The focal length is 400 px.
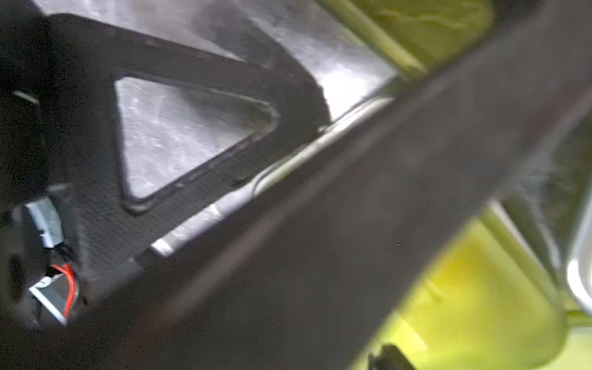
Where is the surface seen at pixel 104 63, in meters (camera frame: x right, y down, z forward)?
(-0.052, -0.031, 0.103)

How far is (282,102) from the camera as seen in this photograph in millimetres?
118

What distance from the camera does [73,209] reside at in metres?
0.105

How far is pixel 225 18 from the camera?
124 millimetres

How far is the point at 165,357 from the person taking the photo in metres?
0.031

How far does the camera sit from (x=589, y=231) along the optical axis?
0.311 ft

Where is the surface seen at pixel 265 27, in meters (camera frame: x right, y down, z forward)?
(-0.010, -0.046, 0.120)

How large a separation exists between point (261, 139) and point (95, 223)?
5.1 centimetres

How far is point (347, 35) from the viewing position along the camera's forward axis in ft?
0.361

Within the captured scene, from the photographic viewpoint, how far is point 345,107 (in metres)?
0.119

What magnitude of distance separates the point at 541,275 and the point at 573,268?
0.014 meters

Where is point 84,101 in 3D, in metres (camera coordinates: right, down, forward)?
(-0.058, -0.021, 0.102)

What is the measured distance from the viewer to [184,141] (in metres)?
0.153

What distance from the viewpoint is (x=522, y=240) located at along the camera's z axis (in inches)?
4.40
